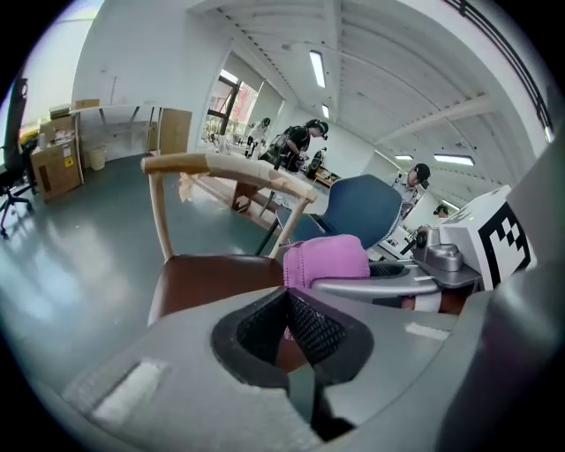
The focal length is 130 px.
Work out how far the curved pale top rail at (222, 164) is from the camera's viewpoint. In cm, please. Its depth is about 25.9 cm.
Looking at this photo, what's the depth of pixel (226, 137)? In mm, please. 3040 mm or so.
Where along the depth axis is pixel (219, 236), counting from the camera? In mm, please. That's 935 mm.
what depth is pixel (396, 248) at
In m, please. Roughly 0.975 m.
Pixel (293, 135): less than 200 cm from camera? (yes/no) Yes.
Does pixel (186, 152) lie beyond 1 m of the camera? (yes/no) Yes.
